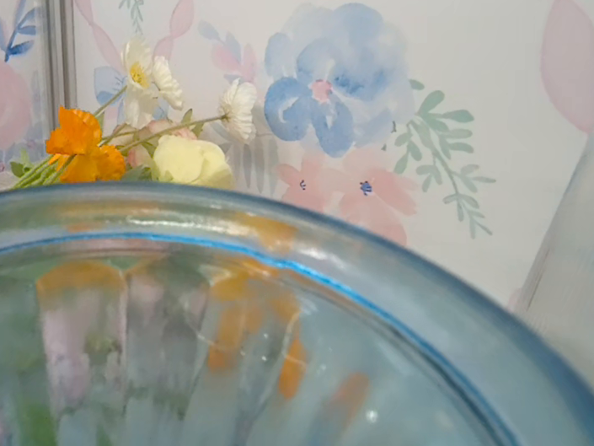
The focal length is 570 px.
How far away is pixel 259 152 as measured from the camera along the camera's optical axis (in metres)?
0.642

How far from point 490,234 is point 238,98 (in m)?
0.251

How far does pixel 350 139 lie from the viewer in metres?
0.588

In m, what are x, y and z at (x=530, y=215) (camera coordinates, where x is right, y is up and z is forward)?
(0.178, 0.005, 0.532)

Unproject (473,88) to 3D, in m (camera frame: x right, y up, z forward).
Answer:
(0.135, 0.104, 0.525)

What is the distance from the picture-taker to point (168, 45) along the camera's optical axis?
666mm

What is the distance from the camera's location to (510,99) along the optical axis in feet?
1.691

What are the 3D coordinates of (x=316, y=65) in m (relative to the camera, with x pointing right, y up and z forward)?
(0.011, 0.145, 0.584)

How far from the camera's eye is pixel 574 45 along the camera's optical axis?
1.596 feet

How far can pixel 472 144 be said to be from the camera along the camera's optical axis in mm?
537

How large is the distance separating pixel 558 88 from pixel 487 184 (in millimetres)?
85

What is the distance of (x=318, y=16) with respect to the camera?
0.570m

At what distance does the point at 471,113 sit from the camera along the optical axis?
20.89 inches

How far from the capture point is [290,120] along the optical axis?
613 mm

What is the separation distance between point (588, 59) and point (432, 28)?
0.366 feet
